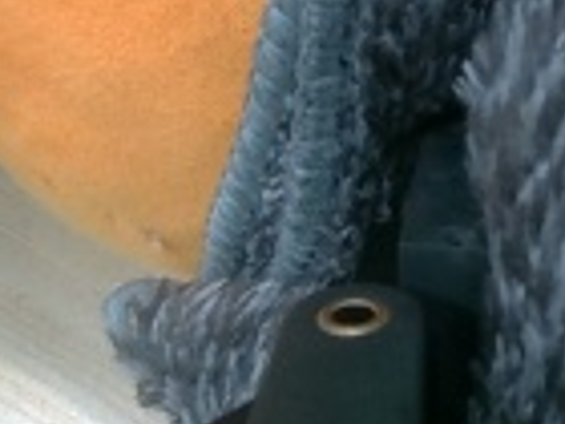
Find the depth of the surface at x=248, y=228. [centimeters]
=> 10.0 centimeters
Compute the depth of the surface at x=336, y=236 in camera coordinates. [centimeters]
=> 9.5 centimeters
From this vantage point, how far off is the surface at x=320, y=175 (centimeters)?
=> 9.1 centimeters
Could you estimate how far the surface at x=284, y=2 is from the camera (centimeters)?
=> 8.5 centimeters
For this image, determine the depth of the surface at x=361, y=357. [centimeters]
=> 6.8 centimeters
